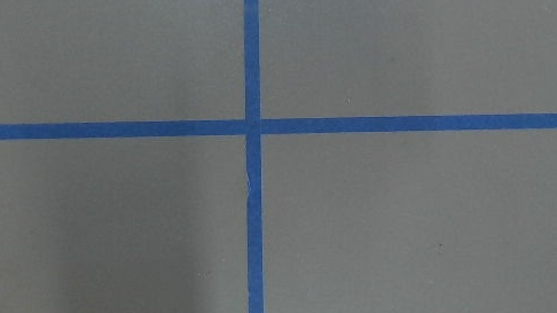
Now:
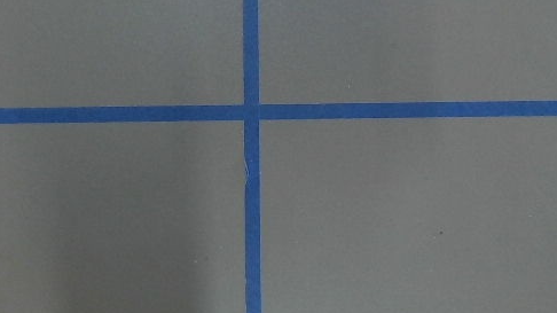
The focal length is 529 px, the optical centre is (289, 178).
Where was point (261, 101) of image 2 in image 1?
[263, 116]
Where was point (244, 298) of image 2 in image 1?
[247, 311]
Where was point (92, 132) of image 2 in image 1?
[96, 147]
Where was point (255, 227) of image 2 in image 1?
[257, 240]
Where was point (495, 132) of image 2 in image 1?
[493, 145]
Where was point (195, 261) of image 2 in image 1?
[198, 275]
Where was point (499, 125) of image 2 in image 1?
[497, 138]
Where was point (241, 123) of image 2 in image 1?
[242, 137]
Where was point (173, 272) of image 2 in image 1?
[177, 285]
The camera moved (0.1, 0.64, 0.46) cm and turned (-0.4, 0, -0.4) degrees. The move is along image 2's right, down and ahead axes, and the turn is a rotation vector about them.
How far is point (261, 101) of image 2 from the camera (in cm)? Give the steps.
Match in image 1: (263, 116)
Lens distortion: small
Without the rotation = (263, 116) rotated by (0.4, 0, 0.4) degrees = (263, 112)
Parallax in y = 112 - 101 = 11 px
Pixels from centre = 112 - 178 = -66 px
Depth = (focal length · move down - pixels from centre · move ahead) / parallax = (529 · 0.64 - (-66) · 0.46) / 11 = (338.56 - (-30.36)) / 11 = 368.92 / 11 = 33.5 cm
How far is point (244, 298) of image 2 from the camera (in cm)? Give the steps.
Match in image 1: (247, 311)
Lens distortion: small
Without the rotation = (247, 311) rotated by (0.4, 0, 0.4) degrees = (246, 307)
Parallax in y = 307 - 298 = 9 px, too small to triangulate
Depth by eye ≈ 34.3 cm
